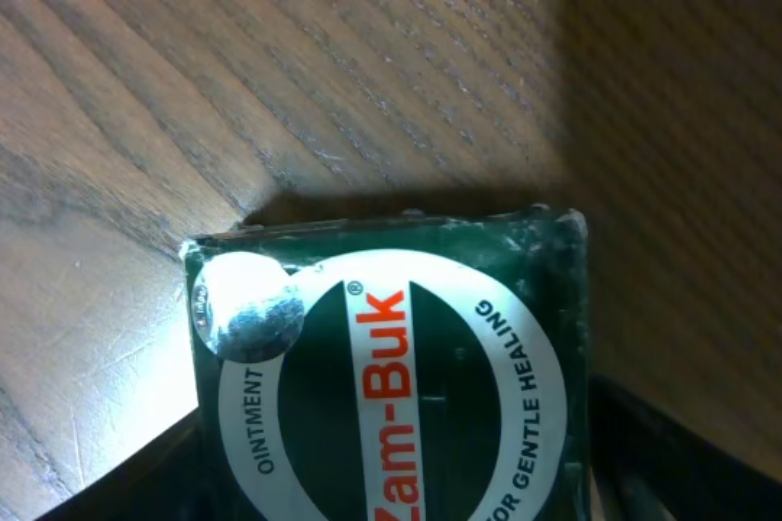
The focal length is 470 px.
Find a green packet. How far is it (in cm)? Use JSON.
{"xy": [388, 332], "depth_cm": 7.0}
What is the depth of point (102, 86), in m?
0.093
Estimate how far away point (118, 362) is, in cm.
10.1
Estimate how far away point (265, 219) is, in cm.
9.5
